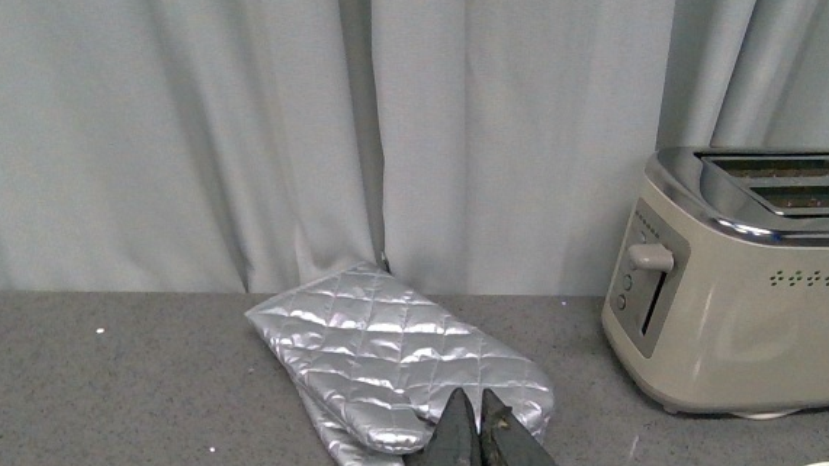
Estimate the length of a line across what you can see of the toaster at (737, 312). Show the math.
Real span ≈ 22.7 cm
Edges: (737, 150), (737, 413)
Apparent span = 413 - 150 = 263 px
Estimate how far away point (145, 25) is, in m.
0.481
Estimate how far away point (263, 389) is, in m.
0.509
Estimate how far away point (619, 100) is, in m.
0.515
